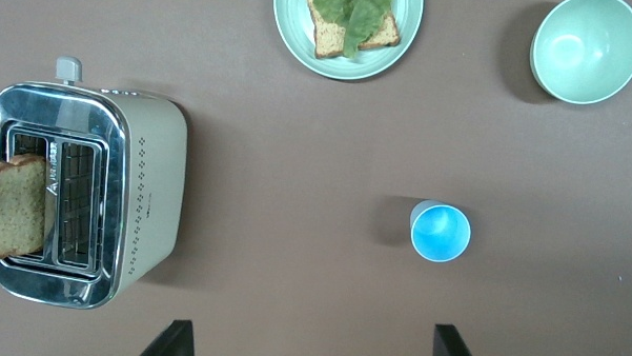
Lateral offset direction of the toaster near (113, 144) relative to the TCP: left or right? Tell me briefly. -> Left!
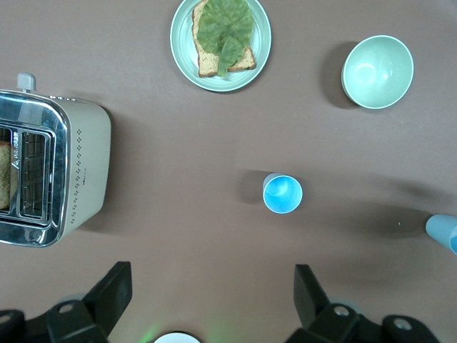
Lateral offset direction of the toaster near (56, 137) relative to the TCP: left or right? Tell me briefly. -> Left!
